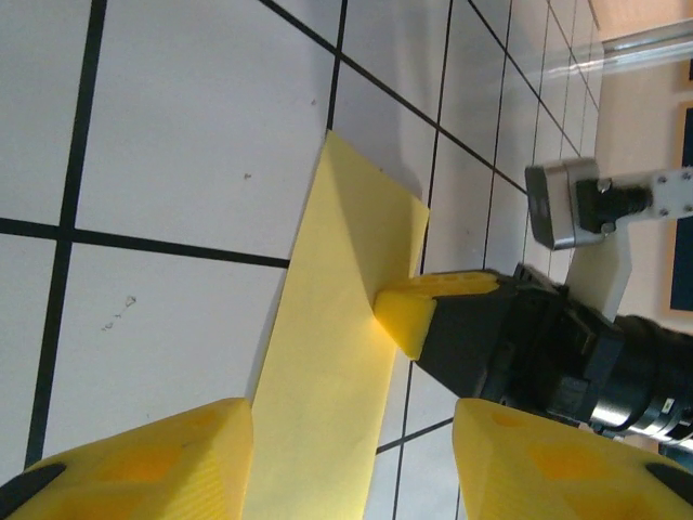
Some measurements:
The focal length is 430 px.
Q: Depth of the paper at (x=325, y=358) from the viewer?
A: 0.206 m
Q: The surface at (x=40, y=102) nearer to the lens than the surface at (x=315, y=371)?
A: yes
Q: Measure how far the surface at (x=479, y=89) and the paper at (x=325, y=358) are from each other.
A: 0.236 m
